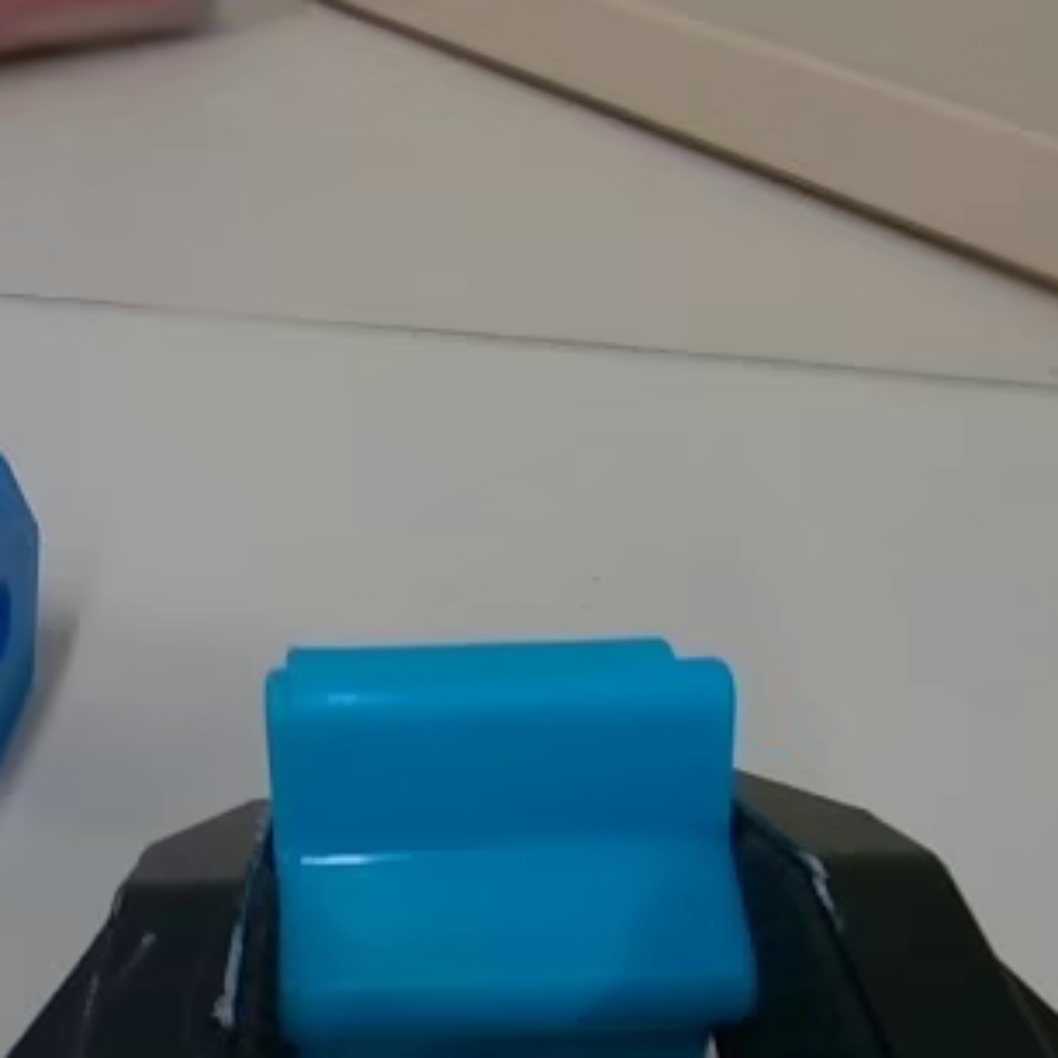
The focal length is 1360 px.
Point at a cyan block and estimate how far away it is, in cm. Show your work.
Pixel: (503, 862)
Endpoints: (281, 878), (733, 857)
Span in pixels = √((733 - 281)² + (878 - 857)²) = 452 px
Real span ≈ 2.9 cm
Distance from the camera = focal length × real span / span in pixels = 1360 × 2.9 / 452 = 8.7 cm
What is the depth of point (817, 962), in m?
0.074
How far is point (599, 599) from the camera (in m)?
0.172
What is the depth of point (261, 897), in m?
0.082
